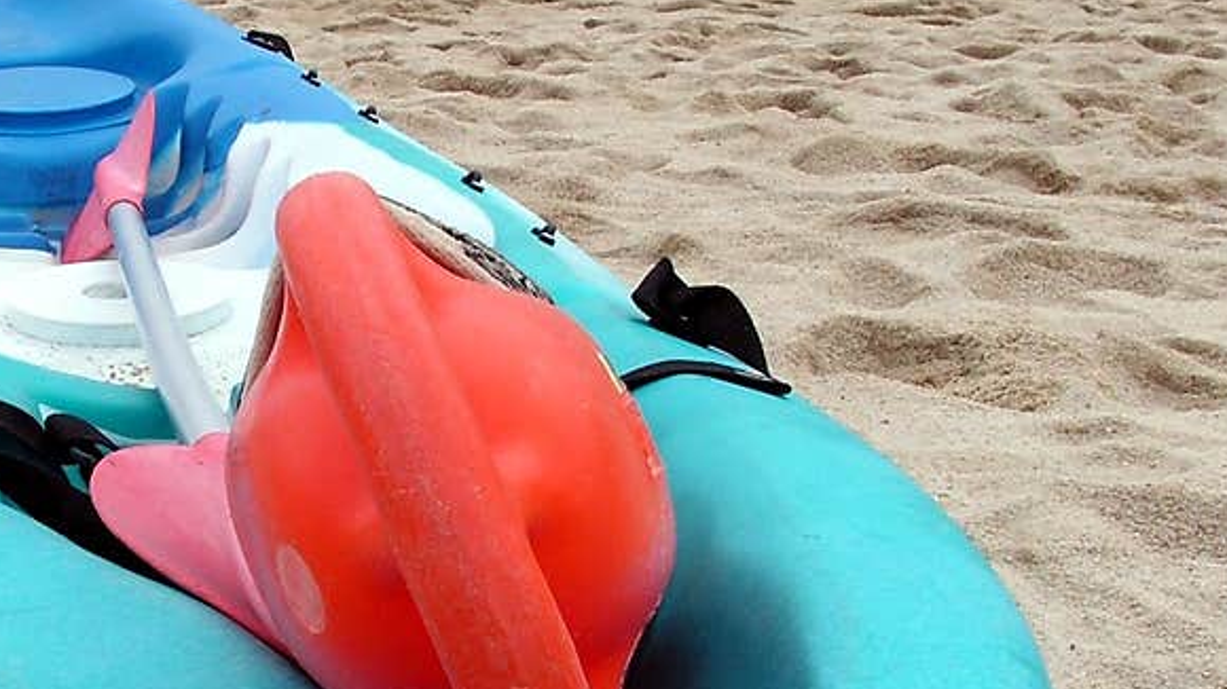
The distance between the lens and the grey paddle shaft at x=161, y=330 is 2.22 metres.
